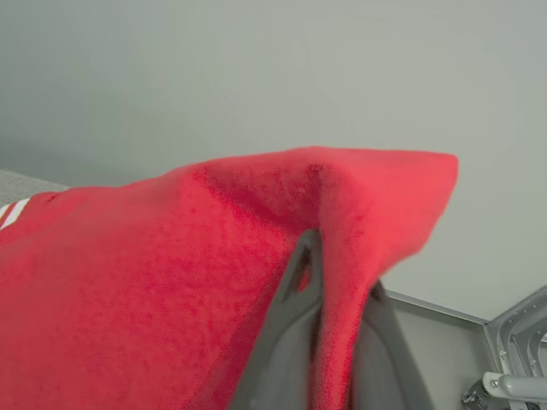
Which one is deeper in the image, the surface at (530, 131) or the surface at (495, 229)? The surface at (495, 229).
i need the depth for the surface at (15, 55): Roughly 47.6 cm.
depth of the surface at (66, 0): Roughly 43.0 cm.
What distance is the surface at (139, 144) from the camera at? Roughly 55.4 cm.
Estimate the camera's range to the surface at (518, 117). Roughly 48.1 cm.
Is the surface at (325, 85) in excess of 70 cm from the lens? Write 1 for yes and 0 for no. 0
